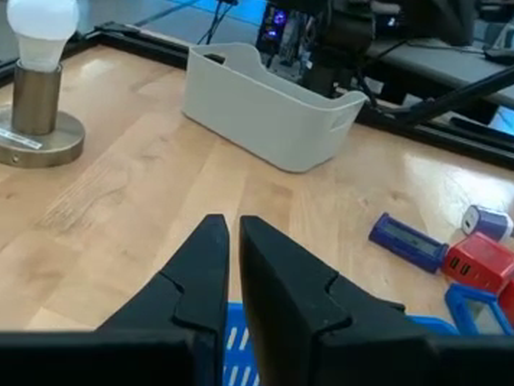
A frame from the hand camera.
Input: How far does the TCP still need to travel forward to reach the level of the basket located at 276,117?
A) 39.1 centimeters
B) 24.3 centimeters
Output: A
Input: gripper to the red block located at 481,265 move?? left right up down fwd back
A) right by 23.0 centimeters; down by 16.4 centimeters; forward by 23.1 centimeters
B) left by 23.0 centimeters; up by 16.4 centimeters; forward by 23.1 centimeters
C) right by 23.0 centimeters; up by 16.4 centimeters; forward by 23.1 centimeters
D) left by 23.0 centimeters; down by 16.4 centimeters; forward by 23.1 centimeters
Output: A
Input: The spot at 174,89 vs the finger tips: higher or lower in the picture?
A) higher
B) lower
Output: A
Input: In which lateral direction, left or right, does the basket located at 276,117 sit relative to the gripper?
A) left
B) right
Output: B
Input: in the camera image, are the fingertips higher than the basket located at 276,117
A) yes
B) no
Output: B
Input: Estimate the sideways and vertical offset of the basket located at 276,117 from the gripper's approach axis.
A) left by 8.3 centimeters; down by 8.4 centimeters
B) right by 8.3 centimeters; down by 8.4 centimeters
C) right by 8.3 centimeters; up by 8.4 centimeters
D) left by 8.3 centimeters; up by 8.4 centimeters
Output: B
